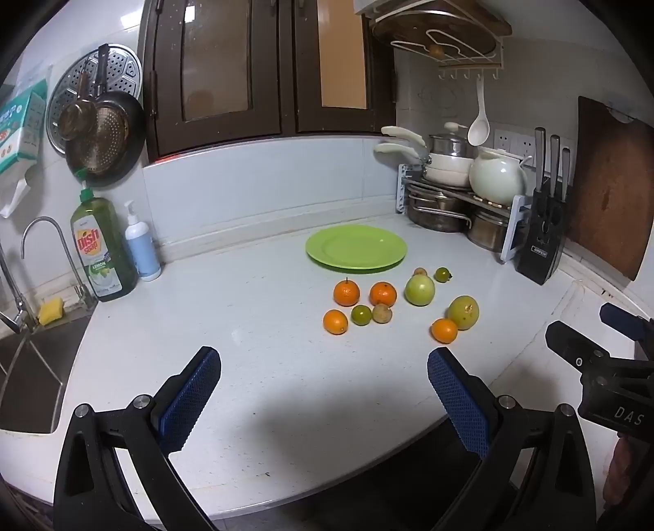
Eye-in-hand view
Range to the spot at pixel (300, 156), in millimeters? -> The spot at pixel (300, 156) sits about 587 mm away.
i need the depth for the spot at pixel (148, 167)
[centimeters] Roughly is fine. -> 43 cm from the camera.
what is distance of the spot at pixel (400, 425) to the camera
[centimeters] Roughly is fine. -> 22 cm.
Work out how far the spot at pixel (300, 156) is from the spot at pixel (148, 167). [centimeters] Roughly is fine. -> Looks like 38 cm.
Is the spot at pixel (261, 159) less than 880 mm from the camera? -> yep
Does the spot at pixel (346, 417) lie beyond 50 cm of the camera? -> nope
